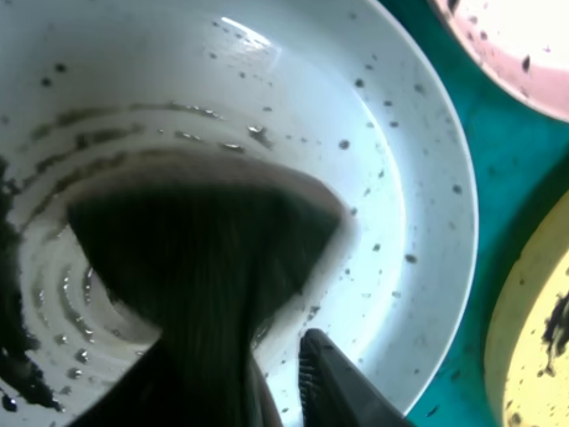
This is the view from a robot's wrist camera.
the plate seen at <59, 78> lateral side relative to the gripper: left
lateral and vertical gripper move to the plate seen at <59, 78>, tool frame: left by 0.044 metres, up by 0.057 metres
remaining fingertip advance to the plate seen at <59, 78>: 0.030 metres
